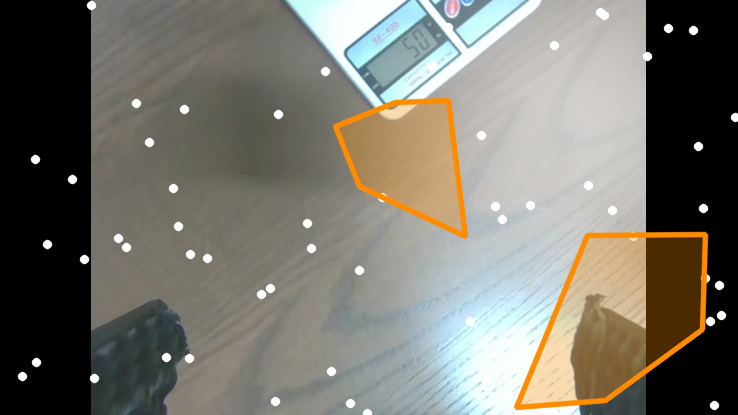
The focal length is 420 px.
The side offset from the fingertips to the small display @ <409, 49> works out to 21 mm to the right.
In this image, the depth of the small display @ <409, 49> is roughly 304 mm.
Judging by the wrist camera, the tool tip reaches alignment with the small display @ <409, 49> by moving up.
